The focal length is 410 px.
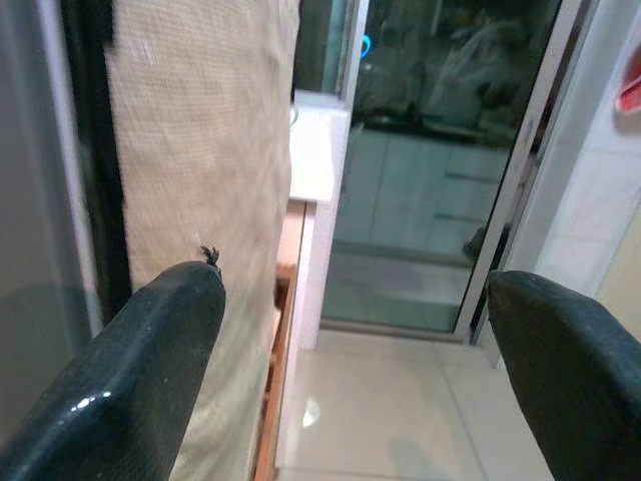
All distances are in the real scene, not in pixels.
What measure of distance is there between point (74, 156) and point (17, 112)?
0.055 ft

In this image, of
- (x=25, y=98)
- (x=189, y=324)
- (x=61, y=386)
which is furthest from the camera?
(x=25, y=98)

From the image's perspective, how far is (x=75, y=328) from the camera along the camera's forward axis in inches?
5.38

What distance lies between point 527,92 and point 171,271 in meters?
1.316

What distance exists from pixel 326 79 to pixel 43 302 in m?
1.074

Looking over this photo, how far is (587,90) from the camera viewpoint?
1085mm

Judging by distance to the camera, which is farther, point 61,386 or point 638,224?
point 638,224

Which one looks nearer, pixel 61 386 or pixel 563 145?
pixel 61 386

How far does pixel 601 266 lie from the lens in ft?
3.935

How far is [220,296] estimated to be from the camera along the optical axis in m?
0.097

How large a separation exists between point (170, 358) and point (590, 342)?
71 mm

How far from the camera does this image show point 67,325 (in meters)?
0.136

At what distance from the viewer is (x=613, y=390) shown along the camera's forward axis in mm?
60

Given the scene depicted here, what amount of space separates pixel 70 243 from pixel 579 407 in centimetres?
13.5

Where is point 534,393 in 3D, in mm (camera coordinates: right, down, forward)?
(42, 30, 79)

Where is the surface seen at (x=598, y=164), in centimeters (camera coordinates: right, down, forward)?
(75.8, -20.7, 109.2)

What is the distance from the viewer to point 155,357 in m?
0.065

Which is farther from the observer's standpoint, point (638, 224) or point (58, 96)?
point (638, 224)

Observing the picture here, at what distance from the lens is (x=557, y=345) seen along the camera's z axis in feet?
0.240

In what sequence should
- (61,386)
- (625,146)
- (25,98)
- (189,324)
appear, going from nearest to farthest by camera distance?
(61,386)
(189,324)
(25,98)
(625,146)

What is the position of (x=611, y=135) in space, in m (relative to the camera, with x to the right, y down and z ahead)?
(0.773, -0.279, 1.063)

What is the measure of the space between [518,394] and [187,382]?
6.8 cm

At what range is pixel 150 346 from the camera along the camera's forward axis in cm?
6.4
